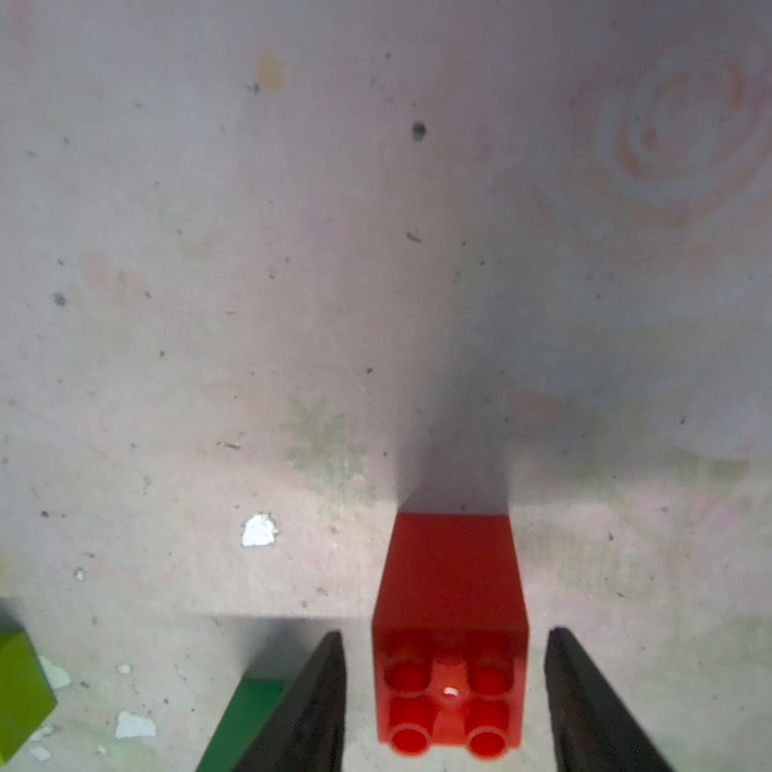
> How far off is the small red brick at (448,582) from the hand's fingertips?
13 mm
